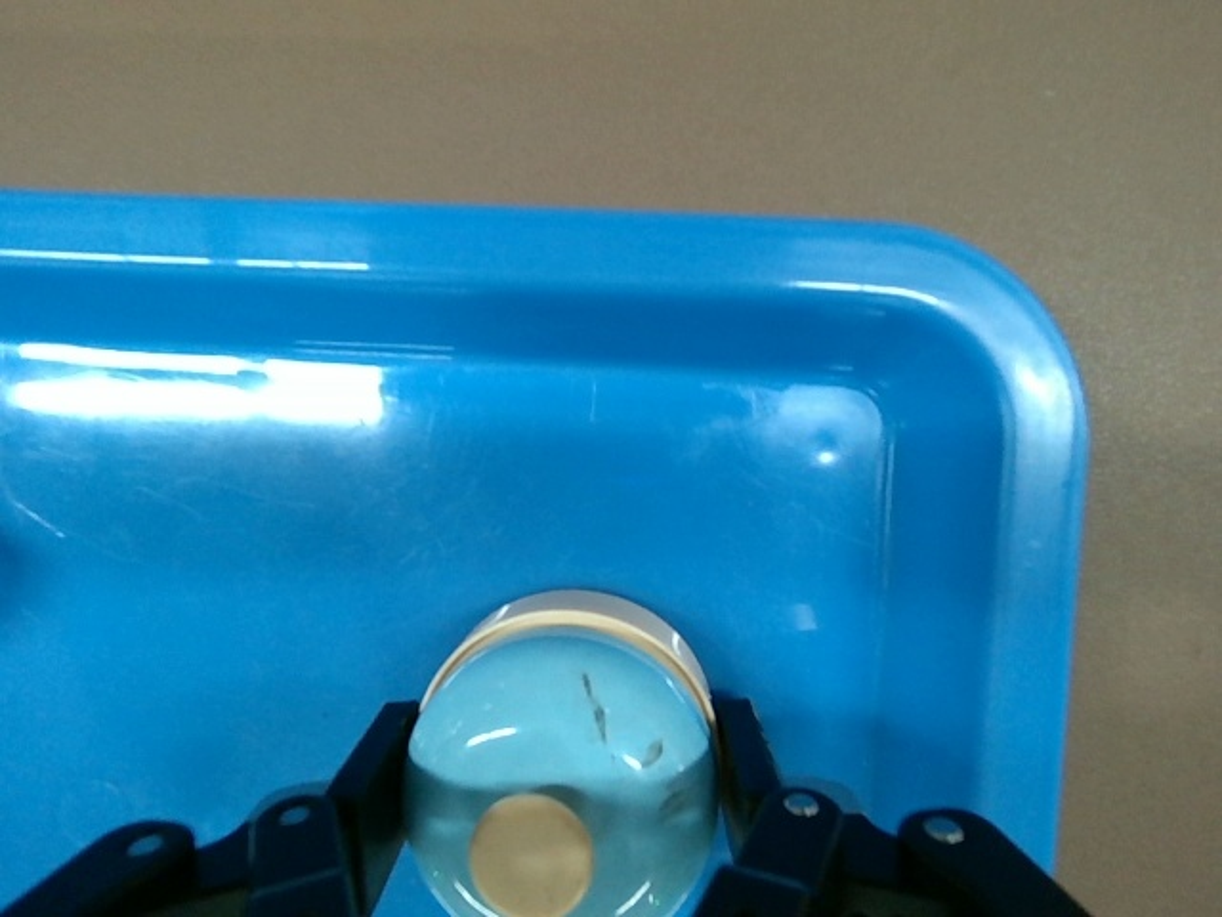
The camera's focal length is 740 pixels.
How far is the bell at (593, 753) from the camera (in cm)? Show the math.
True size ≈ 5.5 cm
Opposite edges: (409, 753), (718, 753)
Size in pixels = 718 - 409 = 309 px
Depth = focal length × true size / size in pixels = 740 × 5.5 / 309 = 13.2 cm
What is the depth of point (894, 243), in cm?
12.1
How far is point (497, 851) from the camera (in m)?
0.12
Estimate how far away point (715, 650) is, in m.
0.16
